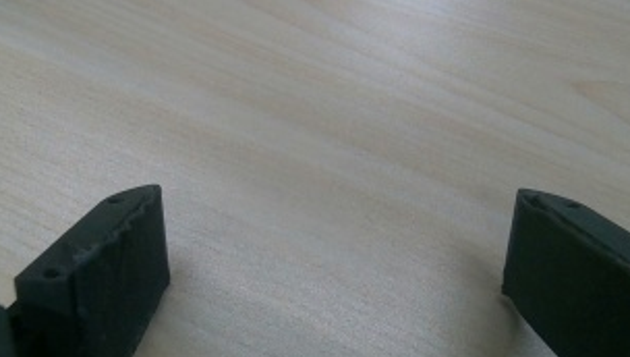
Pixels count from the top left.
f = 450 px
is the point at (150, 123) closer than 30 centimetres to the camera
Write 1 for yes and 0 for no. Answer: 1
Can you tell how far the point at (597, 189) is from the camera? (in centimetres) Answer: 12.7 centimetres
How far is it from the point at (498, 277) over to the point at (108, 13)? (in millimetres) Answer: 140 millimetres
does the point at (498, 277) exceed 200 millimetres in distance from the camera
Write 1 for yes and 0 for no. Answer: 0
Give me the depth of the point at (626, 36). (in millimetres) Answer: 160 millimetres
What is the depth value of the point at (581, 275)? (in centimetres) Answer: 7.4 centimetres
